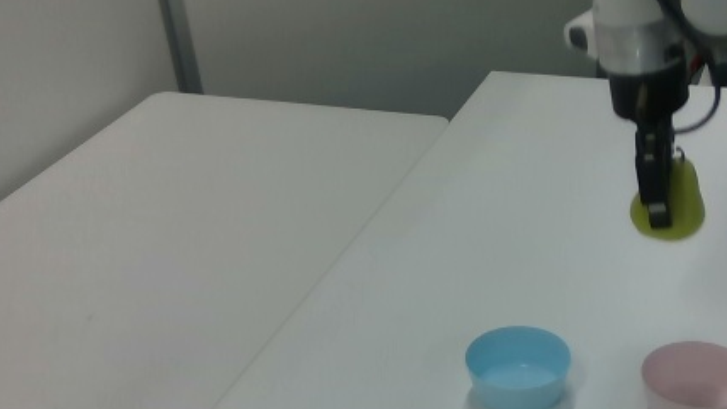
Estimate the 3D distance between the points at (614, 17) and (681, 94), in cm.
10.9
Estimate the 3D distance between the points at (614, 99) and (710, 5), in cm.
20.4
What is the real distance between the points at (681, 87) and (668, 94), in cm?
1.9
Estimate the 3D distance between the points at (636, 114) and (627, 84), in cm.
3.3
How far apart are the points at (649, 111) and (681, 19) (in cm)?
16.1
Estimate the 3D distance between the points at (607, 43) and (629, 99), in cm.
6.1
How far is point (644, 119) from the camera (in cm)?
99.8
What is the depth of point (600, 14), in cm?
94.7
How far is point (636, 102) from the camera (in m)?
0.989
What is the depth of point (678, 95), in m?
0.989
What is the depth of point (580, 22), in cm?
100.6
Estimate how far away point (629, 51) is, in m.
0.949
